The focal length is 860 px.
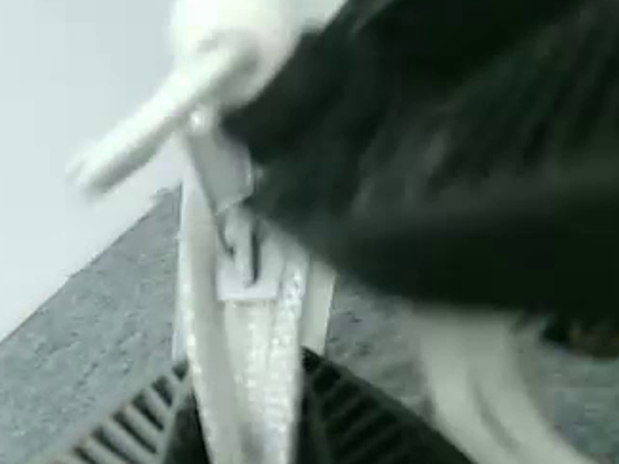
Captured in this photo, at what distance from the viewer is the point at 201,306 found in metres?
0.11

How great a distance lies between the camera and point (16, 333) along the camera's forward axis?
413 mm

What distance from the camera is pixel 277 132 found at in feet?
0.29

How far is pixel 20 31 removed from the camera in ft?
1.41

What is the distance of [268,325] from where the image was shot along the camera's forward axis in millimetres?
115

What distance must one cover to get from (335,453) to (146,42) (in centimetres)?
39.5

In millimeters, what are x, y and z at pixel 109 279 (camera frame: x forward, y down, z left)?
(401, 22, 93)

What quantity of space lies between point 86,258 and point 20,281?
49 millimetres

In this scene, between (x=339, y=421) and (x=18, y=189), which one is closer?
(x=339, y=421)

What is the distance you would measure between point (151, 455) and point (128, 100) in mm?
389

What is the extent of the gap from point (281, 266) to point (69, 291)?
0.32 meters

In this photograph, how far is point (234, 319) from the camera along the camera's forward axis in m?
0.12

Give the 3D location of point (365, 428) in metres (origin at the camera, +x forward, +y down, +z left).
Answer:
(0.106, 0.024, -0.007)

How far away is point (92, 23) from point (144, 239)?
12.3 cm

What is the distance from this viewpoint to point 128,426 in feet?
0.35

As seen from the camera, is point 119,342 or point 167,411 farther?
point 119,342

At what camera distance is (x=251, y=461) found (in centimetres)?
11.5

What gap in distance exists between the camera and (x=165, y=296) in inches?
14.58

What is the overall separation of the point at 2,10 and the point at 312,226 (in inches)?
15.70

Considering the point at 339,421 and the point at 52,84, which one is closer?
the point at 339,421

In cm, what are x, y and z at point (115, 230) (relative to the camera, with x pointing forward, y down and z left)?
(43.3, -0.1, 9.7)
